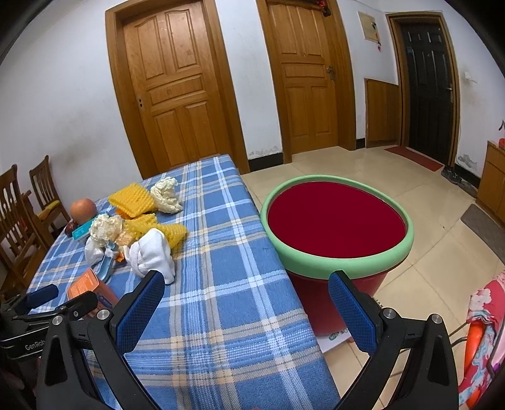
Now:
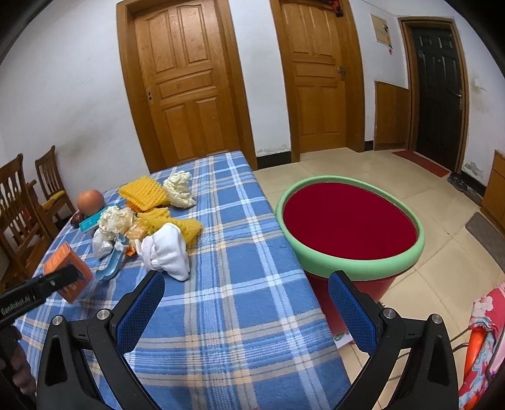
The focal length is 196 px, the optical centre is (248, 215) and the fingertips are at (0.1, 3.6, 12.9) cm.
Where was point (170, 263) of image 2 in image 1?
[155, 267]
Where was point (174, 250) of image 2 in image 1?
[158, 254]
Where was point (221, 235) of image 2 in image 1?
[206, 238]
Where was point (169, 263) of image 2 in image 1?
[154, 267]
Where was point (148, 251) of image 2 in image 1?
[135, 257]
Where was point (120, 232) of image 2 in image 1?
[110, 239]
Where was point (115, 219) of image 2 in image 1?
[105, 227]
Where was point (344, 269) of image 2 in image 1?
[339, 268]
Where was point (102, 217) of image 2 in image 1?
[92, 225]
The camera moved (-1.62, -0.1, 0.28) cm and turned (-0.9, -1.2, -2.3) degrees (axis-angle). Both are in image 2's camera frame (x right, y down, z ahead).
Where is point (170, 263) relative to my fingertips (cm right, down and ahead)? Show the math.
Match in image 1: (155, 267)
Lens distortion: too large to triangulate
Depth by eye ≈ 18.4 cm
Right of the camera ≈ -7.9 cm
Down from the camera ≈ 4.8 cm
From the fingertips = (right, down, depth) - fingertips = (-7.9, 4.8, 18.4) - (0.1, 3.6, 12.9) = (-8.0, 1.2, 5.5) cm
Between the fingers? no
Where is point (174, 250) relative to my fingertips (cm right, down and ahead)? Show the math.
Match in image 1: (158, 254)
Lens distortion: too large to triangulate
Depth by eye ≈ 18.4 cm
Right of the camera ≈ -7.4 cm
Down from the camera ≈ 3.5 cm
From the fingertips = (right, down, depth) - fingertips = (-7.4, 3.5, 18.4) - (0.1, 3.6, 12.9) = (-7.5, -0.1, 5.5) cm
Between the fingers? no
